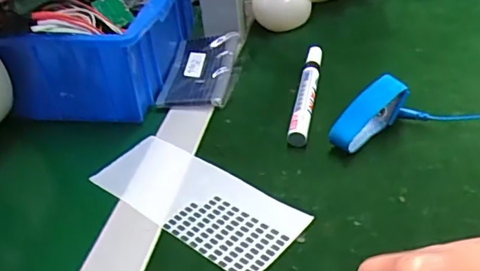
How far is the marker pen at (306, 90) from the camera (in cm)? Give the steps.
Opposite edges: (315, 45), (295, 146)
Real size across the line of sight ≈ 9.1 cm
Size in the image = √((315 − 295)² + (146 − 45)²) = 103 px
Focal length ≈ 500 px
Distance from the camera = focal length × real size / size in the image = 500 × 9.1 / 103 = 44.2 cm
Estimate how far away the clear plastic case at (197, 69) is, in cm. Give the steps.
Opposite edges: (156, 105), (238, 34)
Real size across the line of sight ≈ 10.5 cm
Size in the image = √((238 − 156)² + (105 − 34)²) = 108 px
Distance from the camera = focal length × real size / size in the image = 500 × 10.5 / 108 = 48.6 cm
